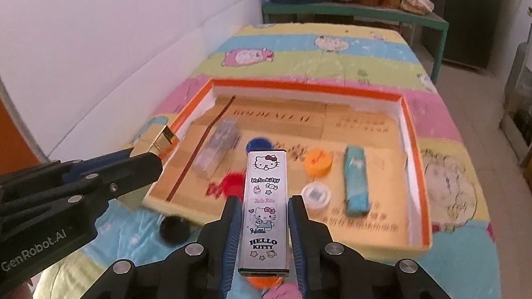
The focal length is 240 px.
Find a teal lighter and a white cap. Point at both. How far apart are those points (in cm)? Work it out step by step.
Teal lighter: at (356, 179), depth ≈ 22.9 cm
White cap: at (316, 195), depth ≈ 22.2 cm
Offset in the image plane ≈ 4.5 cm
Depth offset = 22.9 − 22.2 = 0.7 cm
Total distance = √(offset in the image plane² + depth offset²) = √(4.5² + 0.7²) = 4.6 cm
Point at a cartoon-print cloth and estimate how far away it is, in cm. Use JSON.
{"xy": [310, 55], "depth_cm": 48.9}
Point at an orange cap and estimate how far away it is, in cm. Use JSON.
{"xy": [263, 281], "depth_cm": 17.2}
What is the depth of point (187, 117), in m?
0.329
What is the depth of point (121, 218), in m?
0.232
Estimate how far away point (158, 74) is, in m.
0.406
